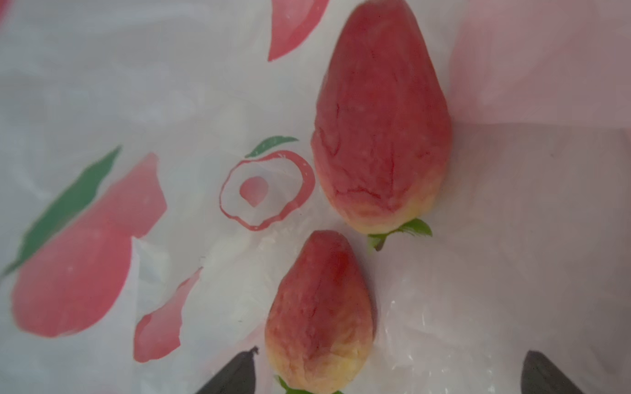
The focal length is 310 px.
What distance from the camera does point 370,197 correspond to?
0.101 meters

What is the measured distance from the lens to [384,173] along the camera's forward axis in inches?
3.83

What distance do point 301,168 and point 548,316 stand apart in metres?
0.131

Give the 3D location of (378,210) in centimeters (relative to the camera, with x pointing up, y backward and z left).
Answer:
(-0.4, -10.2, -2.2)

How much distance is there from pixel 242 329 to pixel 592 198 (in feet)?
0.620

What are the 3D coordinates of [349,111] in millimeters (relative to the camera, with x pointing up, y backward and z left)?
(26, -98, -12)

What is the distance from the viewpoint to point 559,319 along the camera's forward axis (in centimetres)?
9.1

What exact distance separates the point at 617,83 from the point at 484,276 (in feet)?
0.242

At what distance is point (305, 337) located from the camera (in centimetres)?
13.3

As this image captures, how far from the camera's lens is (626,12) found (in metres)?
0.070

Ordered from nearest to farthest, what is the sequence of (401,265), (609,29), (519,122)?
(609,29), (519,122), (401,265)

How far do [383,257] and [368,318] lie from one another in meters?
0.027

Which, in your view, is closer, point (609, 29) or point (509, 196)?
point (609, 29)

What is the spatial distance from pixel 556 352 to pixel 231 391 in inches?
3.99

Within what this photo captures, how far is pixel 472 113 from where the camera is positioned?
4.29 inches

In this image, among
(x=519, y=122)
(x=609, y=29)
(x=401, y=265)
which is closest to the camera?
(x=609, y=29)

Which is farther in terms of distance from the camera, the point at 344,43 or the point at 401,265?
the point at 401,265

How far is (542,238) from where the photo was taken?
0.306 ft

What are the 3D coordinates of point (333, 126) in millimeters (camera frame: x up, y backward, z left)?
(22, -102, -7)

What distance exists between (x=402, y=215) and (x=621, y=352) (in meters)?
0.074

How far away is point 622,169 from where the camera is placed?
0.074 metres

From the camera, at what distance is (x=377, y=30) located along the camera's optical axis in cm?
9.4

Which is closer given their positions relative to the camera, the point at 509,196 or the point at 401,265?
the point at 509,196
